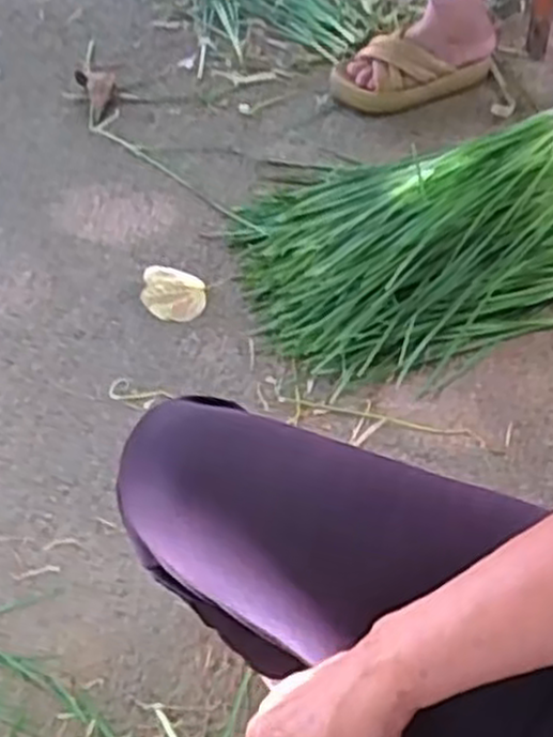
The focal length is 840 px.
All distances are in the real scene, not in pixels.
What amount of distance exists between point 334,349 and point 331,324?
0.099ft

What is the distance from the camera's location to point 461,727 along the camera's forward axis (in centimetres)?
41.9

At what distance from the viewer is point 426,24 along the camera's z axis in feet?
4.25

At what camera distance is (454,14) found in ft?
4.20

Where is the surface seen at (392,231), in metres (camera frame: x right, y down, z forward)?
(0.142, -0.164, 1.030)

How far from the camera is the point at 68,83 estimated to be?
142.4cm

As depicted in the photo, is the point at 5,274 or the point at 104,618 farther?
the point at 5,274

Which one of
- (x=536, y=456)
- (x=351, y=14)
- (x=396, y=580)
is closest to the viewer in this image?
(x=396, y=580)

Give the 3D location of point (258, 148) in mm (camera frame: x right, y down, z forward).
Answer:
(-23, -321, 1290)

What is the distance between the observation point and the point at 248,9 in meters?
1.49

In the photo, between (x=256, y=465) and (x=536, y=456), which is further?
(x=536, y=456)

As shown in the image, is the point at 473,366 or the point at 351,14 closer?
the point at 473,366

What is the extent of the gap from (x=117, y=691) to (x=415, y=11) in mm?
1133

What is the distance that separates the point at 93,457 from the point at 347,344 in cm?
32.5

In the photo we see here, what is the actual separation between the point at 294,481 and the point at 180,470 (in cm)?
6.5

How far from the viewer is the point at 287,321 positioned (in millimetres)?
1058

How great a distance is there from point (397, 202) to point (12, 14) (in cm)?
87.3

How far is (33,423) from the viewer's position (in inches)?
41.09

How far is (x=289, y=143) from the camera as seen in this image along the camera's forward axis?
4.250ft

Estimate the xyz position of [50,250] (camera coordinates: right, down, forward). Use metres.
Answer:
(-0.301, -0.155, 1.205)

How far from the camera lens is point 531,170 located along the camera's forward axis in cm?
101.6

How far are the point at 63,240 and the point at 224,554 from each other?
2.794ft

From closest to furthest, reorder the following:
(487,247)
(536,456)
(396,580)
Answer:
(396,580), (536,456), (487,247)
